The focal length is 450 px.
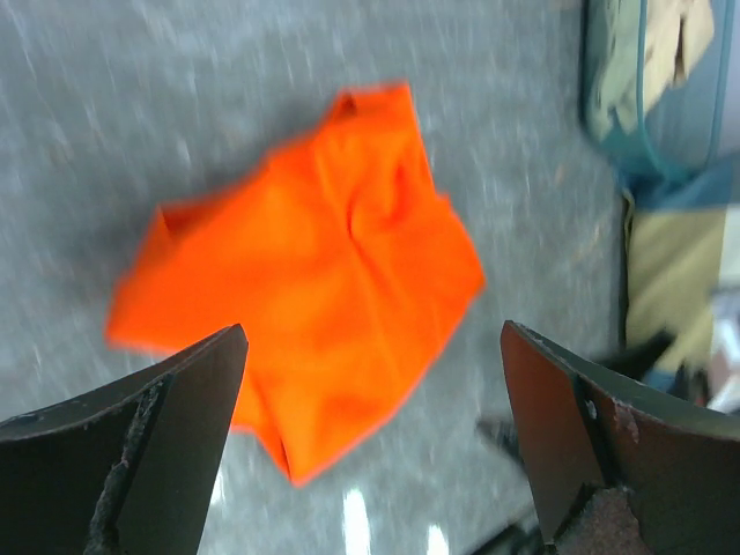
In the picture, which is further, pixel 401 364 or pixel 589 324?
pixel 589 324

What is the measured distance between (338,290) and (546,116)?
0.328 metres

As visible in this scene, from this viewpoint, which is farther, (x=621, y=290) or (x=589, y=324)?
(x=621, y=290)

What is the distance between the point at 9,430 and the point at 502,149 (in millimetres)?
420

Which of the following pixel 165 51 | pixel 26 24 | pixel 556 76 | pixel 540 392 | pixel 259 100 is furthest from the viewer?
pixel 556 76

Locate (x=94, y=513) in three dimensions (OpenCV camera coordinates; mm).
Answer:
(-44, 37, 70)

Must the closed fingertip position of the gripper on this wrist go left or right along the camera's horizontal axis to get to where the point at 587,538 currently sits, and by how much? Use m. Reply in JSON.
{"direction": "right", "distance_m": 0.044}

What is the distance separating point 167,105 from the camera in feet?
0.787

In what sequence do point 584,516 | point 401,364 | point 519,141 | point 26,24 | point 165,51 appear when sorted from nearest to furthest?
point 584,516 → point 26,24 → point 165,51 → point 401,364 → point 519,141

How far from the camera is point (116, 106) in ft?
0.739

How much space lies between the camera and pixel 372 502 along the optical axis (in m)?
0.357

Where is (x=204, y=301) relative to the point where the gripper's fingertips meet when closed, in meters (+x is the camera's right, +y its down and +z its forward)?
(-0.086, -0.007, 0.081)

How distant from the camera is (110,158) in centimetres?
22.6

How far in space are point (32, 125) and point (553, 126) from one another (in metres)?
0.444

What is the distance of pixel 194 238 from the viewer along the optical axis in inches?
8.90

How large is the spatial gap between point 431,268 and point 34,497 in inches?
11.34

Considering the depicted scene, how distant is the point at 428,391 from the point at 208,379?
29.3cm

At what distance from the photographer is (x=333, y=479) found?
13.03 inches

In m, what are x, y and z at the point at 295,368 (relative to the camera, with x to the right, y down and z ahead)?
(-0.045, 0.049, 0.249)

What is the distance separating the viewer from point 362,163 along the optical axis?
11.08 inches

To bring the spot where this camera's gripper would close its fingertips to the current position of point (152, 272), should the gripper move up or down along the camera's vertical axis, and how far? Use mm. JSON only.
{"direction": "up", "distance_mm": 22}

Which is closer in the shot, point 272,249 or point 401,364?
point 272,249

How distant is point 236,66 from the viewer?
26.1 cm

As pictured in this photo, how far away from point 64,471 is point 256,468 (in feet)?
0.816

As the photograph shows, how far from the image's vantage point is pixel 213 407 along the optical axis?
0.120 meters

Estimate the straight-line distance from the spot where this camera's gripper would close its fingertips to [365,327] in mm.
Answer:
142

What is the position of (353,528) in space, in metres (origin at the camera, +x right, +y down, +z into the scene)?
(-0.018, 0.192, 0.346)
